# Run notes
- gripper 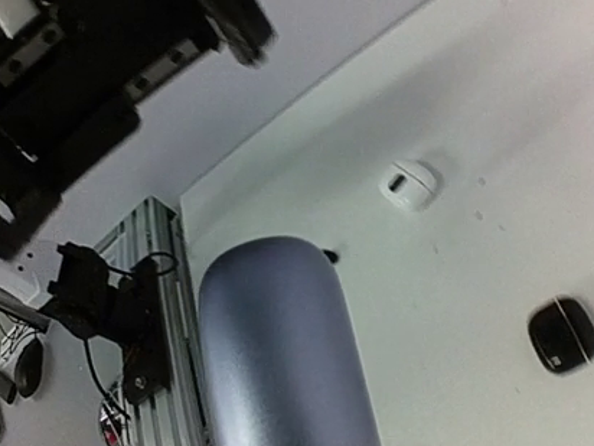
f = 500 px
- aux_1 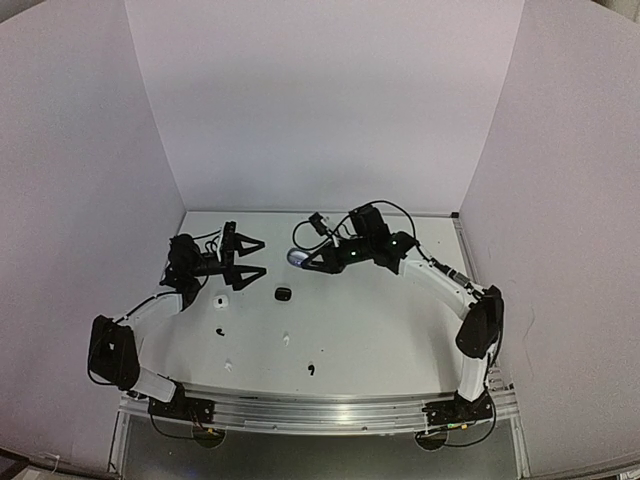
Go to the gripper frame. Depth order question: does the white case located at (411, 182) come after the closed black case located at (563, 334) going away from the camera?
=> yes
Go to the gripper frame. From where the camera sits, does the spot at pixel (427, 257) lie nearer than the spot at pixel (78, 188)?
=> yes
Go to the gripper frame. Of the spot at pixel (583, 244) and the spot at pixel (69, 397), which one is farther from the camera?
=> the spot at pixel (69, 397)
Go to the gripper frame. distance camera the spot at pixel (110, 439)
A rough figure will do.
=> 540 mm
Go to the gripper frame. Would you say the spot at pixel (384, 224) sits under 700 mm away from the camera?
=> yes
